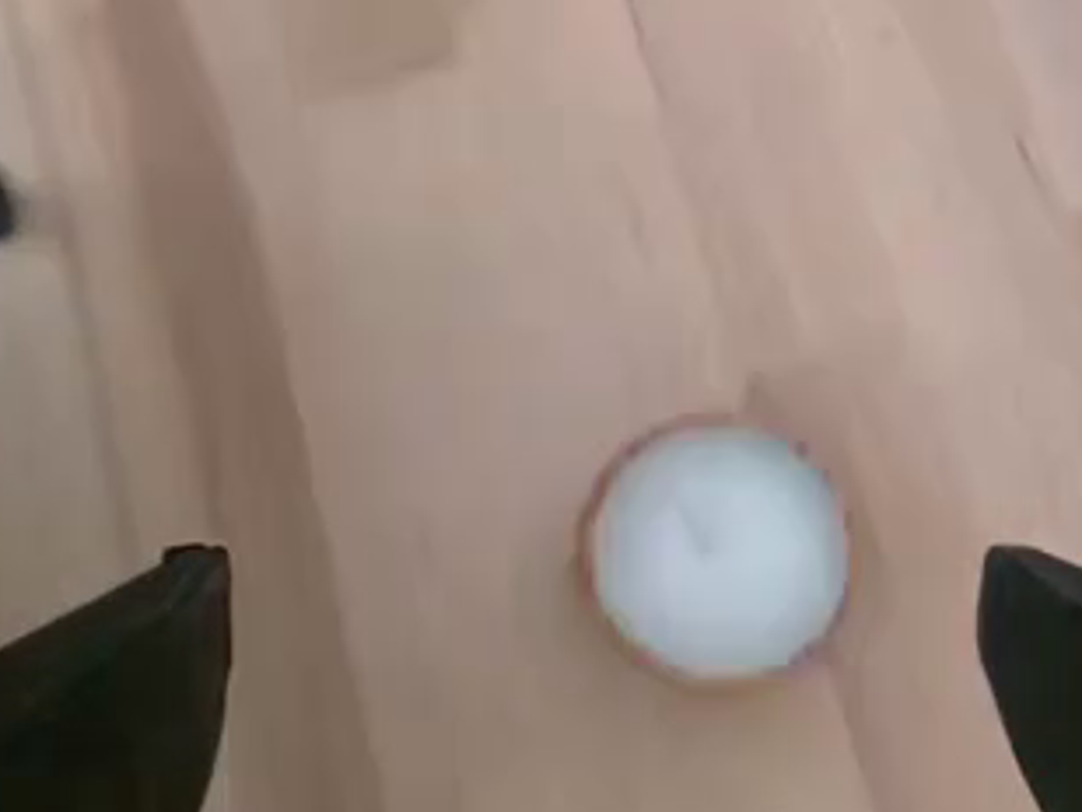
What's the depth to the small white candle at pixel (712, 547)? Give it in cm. approximately 25.0 centimetres
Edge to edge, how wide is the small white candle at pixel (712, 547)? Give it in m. approximately 0.057 metres
